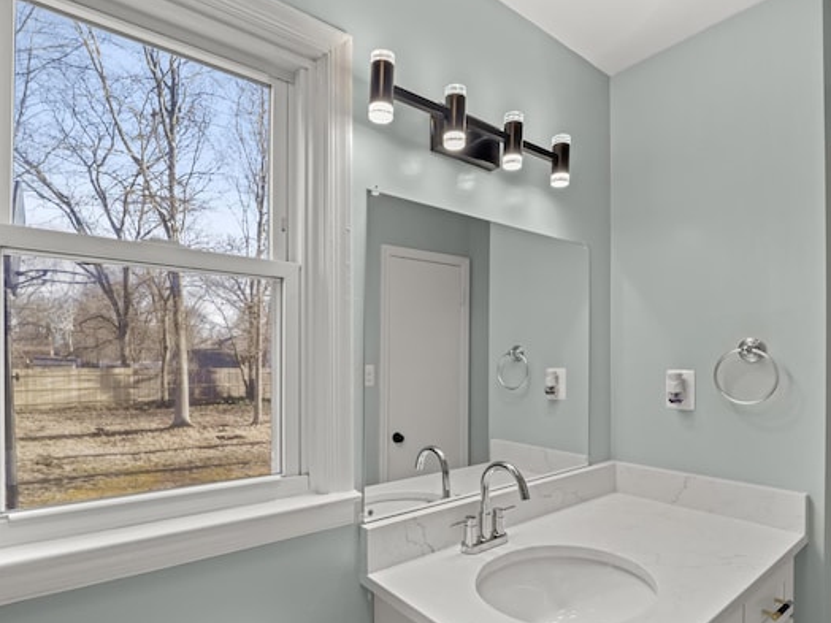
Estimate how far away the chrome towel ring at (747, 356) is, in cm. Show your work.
Edges: (746, 337), (746, 407)
Physical size ≈ 22.0 cm
Apparent size = 407 − 337 = 70 px
Focal length ≈ 510 px
Distance = focal length × physical size / apparent size = 510 × 22.0 / 70 = 160.3 cm
